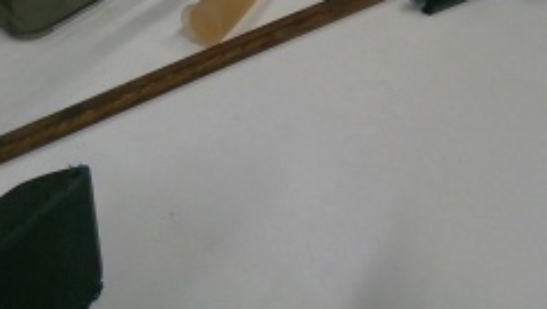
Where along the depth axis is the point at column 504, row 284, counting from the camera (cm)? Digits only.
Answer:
16.5
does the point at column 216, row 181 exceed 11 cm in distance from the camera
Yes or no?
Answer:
Yes
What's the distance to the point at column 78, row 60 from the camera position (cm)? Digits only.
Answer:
21.1
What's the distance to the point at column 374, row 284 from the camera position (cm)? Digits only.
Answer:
16.0
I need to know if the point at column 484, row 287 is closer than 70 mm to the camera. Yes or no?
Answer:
No
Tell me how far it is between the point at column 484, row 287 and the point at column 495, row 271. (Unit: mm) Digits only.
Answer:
9
